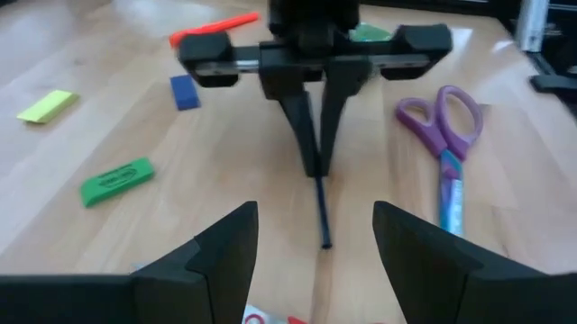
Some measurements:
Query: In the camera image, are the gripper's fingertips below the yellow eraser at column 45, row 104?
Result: yes
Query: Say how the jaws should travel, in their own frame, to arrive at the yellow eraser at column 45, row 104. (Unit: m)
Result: 0.232 m left, then 0.017 m up, then 0.166 m forward
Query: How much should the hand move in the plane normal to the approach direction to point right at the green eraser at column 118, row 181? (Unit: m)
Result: 0.132 m left, then 0.026 m down
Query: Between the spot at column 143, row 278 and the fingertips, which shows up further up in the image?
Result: the fingertips
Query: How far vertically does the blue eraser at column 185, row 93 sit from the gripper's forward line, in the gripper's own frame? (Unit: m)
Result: 0.025 m up
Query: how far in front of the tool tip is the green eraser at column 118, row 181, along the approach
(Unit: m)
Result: 0.091 m
